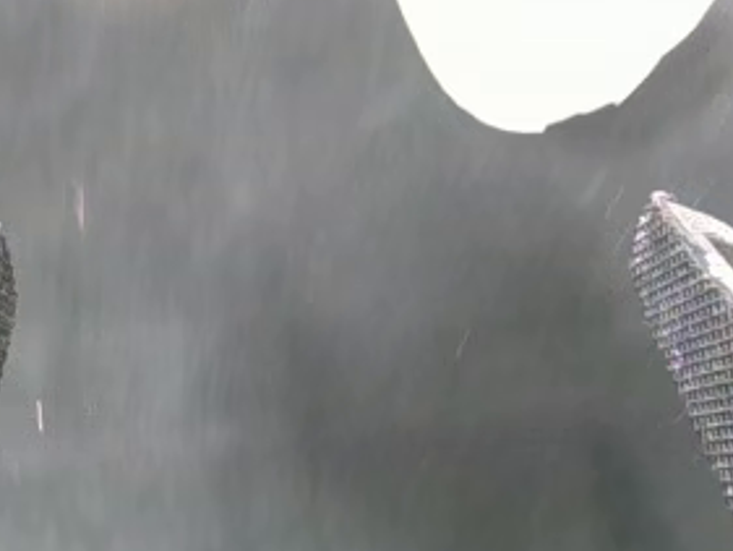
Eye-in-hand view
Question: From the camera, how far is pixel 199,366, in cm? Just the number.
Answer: 24.8

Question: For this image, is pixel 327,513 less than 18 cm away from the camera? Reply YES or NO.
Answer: NO.

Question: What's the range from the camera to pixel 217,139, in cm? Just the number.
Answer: 28.3

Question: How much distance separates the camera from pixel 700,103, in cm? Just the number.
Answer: 29.9

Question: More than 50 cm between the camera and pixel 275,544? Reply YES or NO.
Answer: NO.

